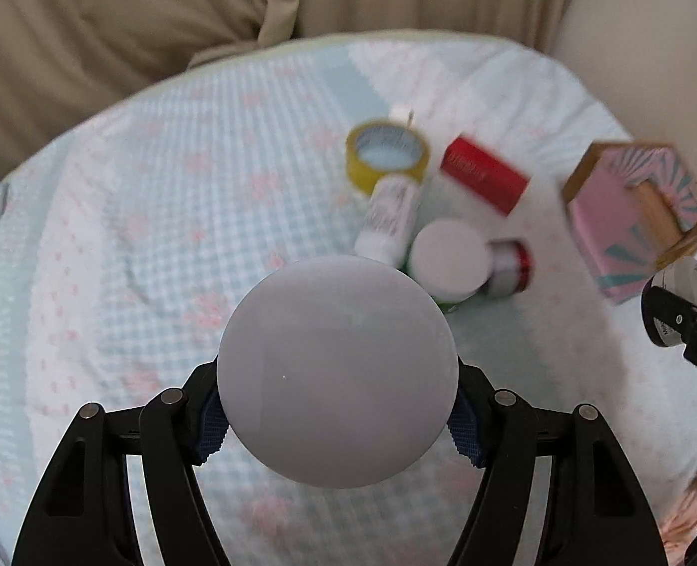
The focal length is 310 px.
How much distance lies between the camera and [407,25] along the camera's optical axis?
0.542 metres

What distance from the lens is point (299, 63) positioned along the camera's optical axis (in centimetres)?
49.3

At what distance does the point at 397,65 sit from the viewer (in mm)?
493

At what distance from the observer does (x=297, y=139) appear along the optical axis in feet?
1.252

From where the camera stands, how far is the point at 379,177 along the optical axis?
12.06 inches

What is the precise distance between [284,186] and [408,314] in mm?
296

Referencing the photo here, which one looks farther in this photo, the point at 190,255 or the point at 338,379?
the point at 190,255

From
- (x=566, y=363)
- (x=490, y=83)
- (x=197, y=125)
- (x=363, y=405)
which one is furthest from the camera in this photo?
(x=490, y=83)

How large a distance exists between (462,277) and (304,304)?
0.608 ft

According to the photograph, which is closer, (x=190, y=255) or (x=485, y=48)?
(x=190, y=255)

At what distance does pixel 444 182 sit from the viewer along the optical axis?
0.348m

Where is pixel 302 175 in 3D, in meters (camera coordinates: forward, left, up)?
(0.349, 0.055, 0.129)

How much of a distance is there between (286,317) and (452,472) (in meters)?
0.219

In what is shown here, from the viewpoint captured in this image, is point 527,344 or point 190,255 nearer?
point 527,344

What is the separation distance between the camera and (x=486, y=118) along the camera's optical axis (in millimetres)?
415

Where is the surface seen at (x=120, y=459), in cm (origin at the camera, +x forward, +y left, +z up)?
(5.8, 6.4, -5.2)

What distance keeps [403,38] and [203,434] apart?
0.801 m

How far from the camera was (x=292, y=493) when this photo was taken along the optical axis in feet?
0.656

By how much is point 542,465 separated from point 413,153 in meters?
0.367

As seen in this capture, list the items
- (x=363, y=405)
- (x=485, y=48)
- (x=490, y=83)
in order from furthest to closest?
(x=485, y=48)
(x=490, y=83)
(x=363, y=405)

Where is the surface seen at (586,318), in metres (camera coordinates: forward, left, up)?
(0.266, -0.267, -0.045)

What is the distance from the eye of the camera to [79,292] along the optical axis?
10.70 inches

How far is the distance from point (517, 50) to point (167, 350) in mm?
1001
